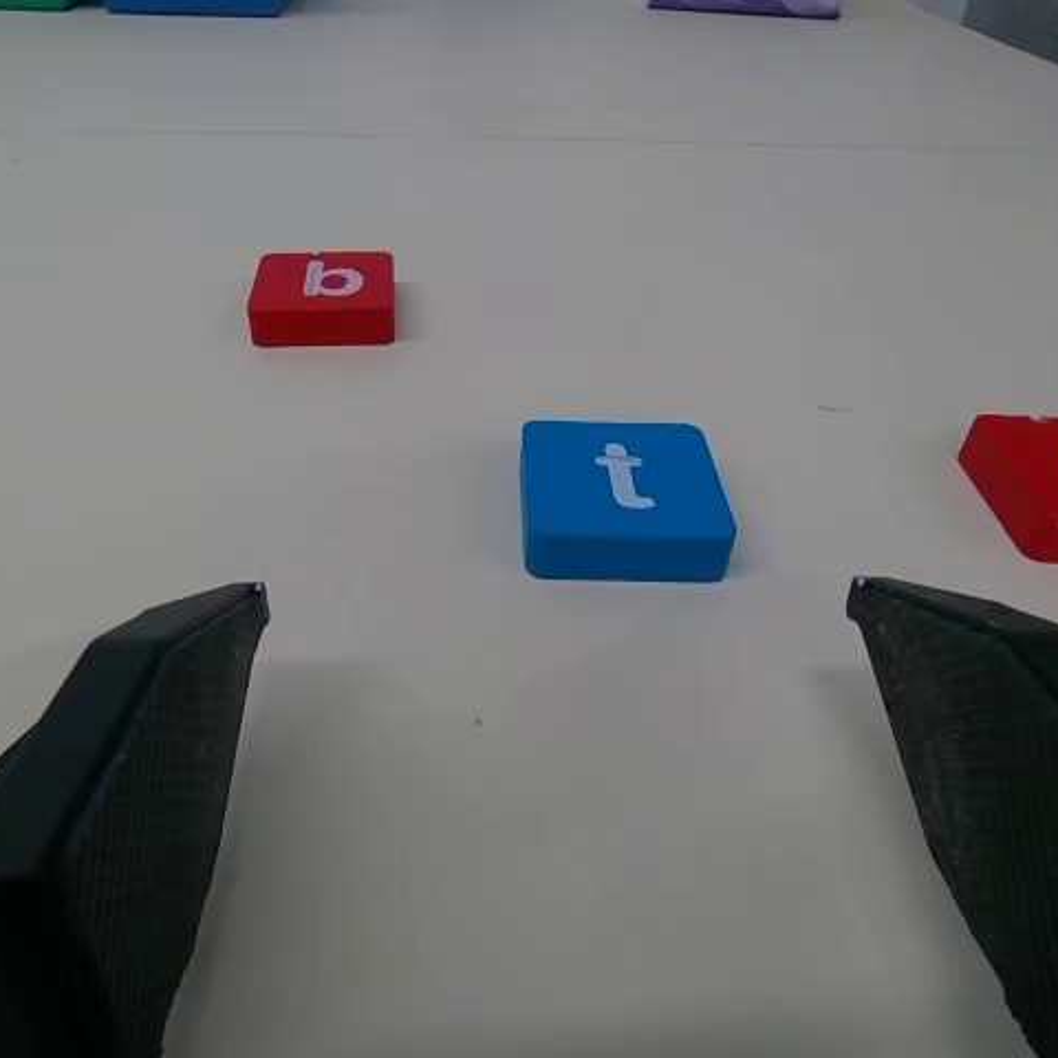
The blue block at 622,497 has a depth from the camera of 13 cm.
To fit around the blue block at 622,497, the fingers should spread 3 cm.
